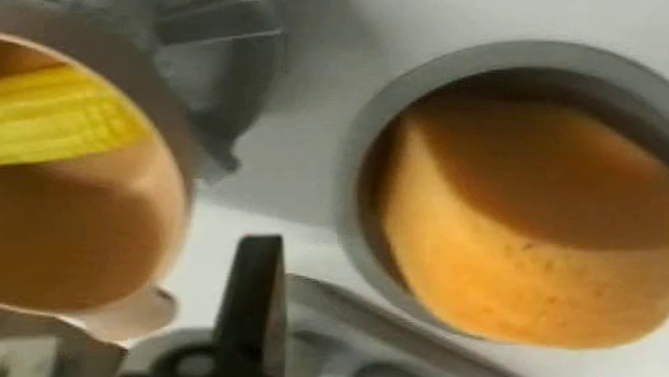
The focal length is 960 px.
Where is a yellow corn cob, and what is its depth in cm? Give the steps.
Location: (34, 114)
Edge pixels: (23, 73), (40, 164)
Apparent span = √((40 - 23)² + (164 - 73)²) = 93 px
Actual span ≈ 3.2 cm
Depth = focal length × actual span / apparent span = 960 × 3.2 / 93 = 33.0 cm
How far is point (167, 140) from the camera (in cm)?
30.4
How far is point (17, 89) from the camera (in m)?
0.323
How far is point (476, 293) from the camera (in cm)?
35.8
